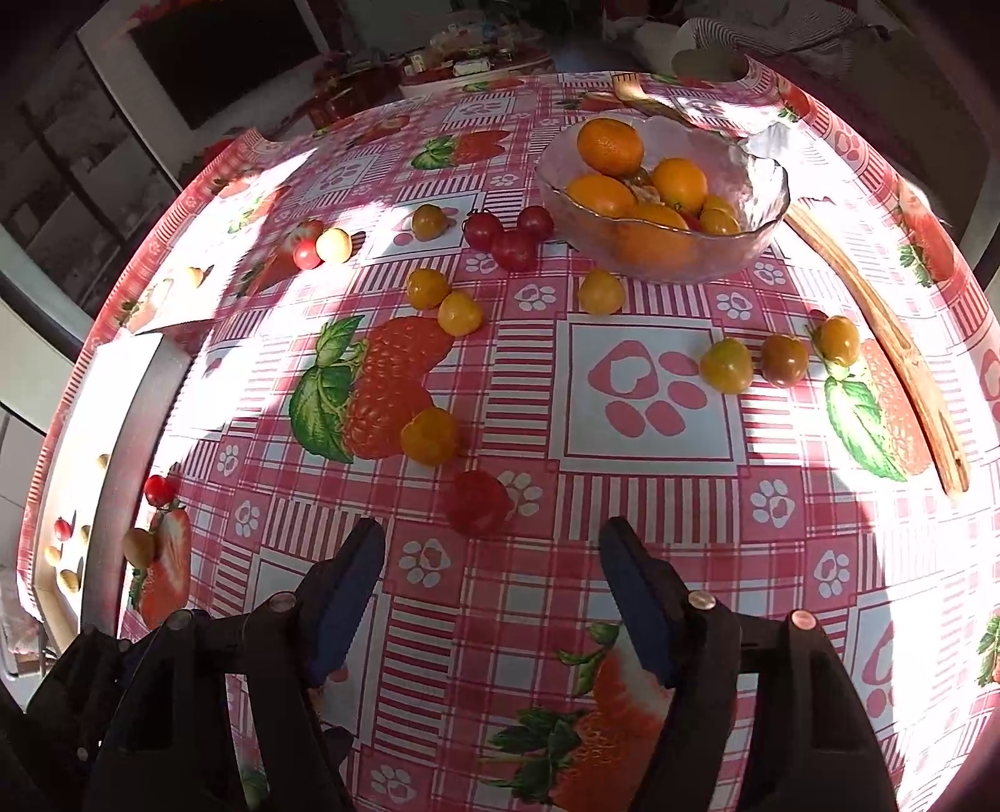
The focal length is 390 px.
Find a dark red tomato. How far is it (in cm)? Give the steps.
Pixel: (477, 503)
Edges: (449, 489), (505, 521)
Apparent size = sqrt((505 - 449)**2 + (521 - 489)**2) = 64 px
Actual size ~ 2.1 cm
Depth = focal length * actual size / apparent size = 390 * 2.1 / 64 = 12.8 cm
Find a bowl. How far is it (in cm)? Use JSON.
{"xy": [640, 249], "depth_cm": 13.1}
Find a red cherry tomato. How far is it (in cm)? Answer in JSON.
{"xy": [532, 221], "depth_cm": 17.6}
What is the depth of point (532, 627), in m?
0.114
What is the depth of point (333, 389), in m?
0.176
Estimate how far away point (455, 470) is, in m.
0.145
